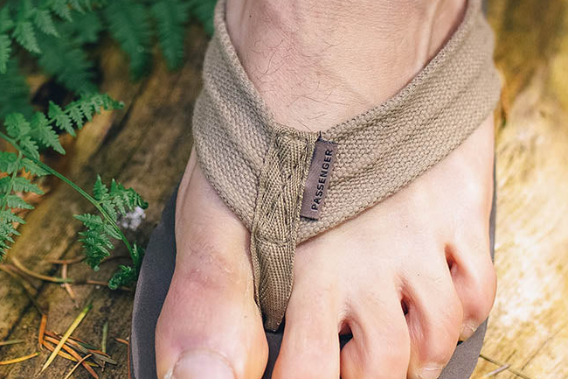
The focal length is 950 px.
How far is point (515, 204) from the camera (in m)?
0.350
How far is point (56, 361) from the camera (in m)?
0.300
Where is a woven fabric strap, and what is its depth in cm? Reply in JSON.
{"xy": [332, 154], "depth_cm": 30.0}
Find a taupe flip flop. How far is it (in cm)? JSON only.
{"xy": [276, 235], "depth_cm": 29.4}
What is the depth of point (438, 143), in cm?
31.7
